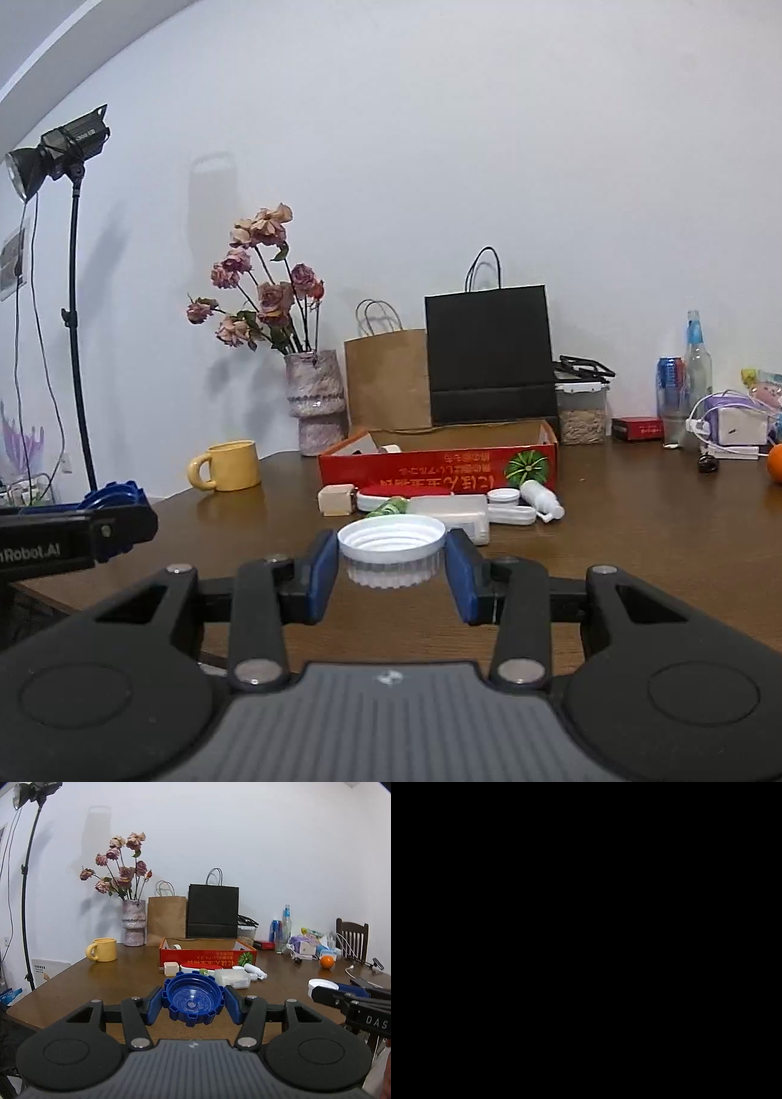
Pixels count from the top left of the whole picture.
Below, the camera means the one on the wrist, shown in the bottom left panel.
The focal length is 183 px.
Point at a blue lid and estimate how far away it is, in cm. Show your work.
Position in the image: (193, 998)
Endpoints: (162, 1001), (223, 998)
Apparent size = √((223 − 162)² + (1001 − 998)²) = 61 px
Physical size ≈ 4.7 cm
Distance from the camera = focal length × physical size ÷ apparent size = 183 × 4.7 ÷ 61 = 14.1 cm
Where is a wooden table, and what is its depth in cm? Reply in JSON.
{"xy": [117, 974], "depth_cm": 52.2}
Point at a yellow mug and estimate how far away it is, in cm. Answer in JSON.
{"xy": [102, 949], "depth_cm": 61.8}
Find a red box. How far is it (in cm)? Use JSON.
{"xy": [207, 956], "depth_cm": 59.1}
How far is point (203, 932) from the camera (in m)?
0.917
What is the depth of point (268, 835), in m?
0.929
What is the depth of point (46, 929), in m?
0.965
